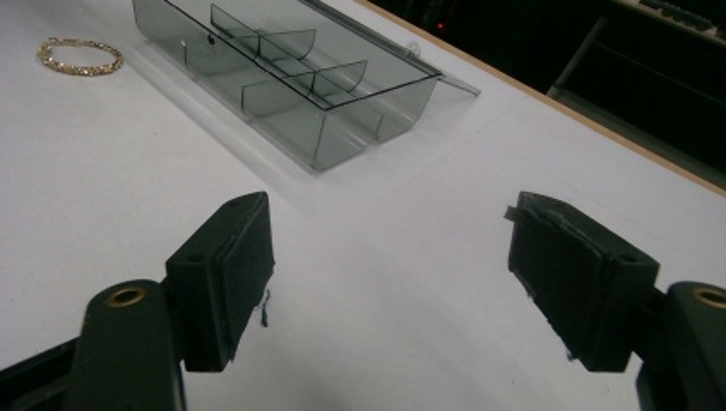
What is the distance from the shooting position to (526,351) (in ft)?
0.546

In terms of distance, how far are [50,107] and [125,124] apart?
3.8 cm

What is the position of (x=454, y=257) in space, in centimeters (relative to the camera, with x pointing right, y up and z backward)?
(4.9, -2.7, -19.7)

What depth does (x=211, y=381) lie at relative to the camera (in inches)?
4.85

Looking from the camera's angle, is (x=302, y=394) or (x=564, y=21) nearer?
(x=302, y=394)

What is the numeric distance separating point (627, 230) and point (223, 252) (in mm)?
292

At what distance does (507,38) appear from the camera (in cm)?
157.1

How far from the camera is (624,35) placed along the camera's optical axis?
1.303 metres

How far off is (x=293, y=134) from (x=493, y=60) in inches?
66.67

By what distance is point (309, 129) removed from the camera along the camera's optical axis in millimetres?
195

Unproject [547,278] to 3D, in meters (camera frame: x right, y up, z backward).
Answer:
(0.043, -0.017, -0.086)

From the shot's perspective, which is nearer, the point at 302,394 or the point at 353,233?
the point at 302,394

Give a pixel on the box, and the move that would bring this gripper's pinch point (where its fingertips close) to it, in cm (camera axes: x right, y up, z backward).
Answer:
(343,129), offset (-1.9, 5.1, -9.3)

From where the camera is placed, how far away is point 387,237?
0.195m

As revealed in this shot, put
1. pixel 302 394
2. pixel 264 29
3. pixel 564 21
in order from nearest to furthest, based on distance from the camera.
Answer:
pixel 302 394
pixel 264 29
pixel 564 21

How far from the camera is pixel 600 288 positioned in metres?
0.070

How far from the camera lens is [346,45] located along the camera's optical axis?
302 millimetres

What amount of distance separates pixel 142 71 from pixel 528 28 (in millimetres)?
1598
